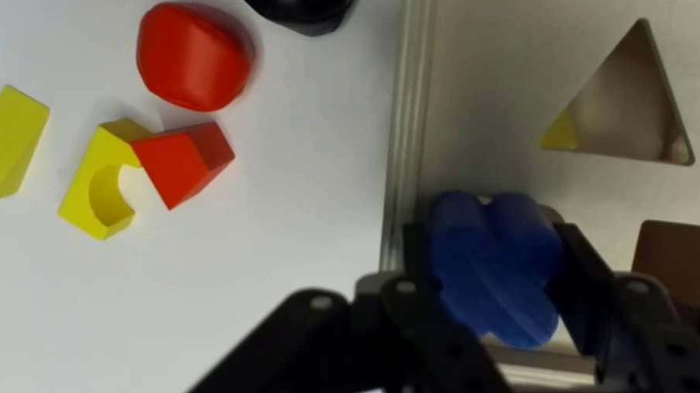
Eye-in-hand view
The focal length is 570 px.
The real-world distance between the blue block @ (494, 266) and the point at (170, 108) is approximately 10 inches.
The point at (168, 205) lies at roughly 12 inches from the camera.
The 3D distance between the point at (181, 268) and the point at (662, 119) comes to 11 inches.
